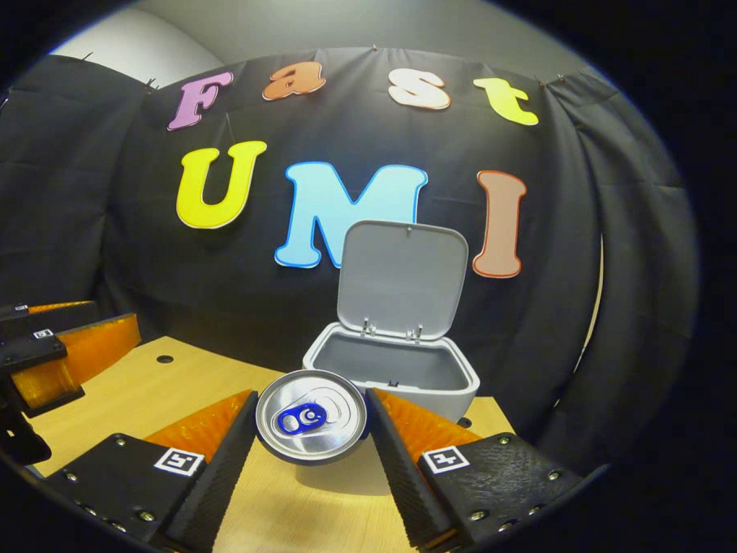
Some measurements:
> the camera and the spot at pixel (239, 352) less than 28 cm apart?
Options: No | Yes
No
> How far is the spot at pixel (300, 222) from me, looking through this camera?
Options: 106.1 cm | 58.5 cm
58.5 cm
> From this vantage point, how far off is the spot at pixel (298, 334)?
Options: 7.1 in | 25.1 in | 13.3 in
25.1 in
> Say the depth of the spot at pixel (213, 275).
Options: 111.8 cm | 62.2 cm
62.2 cm
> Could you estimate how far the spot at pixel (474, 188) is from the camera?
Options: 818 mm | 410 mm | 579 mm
579 mm
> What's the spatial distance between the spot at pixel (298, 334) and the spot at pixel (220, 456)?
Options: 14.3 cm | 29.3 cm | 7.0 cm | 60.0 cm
60.0 cm
